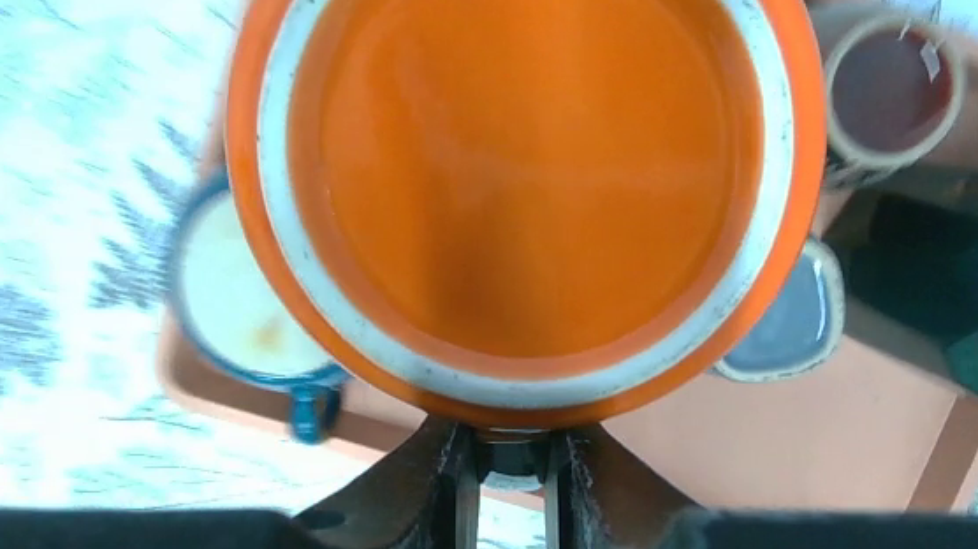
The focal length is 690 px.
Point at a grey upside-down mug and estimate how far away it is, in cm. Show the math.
Position in the image: (785, 315)
Edge pixels: (757, 381), (839, 271)
Apparent size = sqrt((839 - 757)**2 + (381 - 271)**2) = 137 px
Actual size ~ 4.0 cm
Depth = focal length * actual size / apparent size = 690 * 4.0 / 137 = 20.1 cm
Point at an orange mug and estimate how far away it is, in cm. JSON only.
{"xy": [519, 141], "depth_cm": 9.1}
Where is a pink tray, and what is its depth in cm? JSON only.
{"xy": [774, 440], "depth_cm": 30.8}
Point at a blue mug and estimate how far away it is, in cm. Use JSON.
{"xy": [238, 308], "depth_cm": 22.1}
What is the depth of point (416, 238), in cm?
9.4
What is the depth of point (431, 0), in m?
0.09
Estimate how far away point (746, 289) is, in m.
0.09
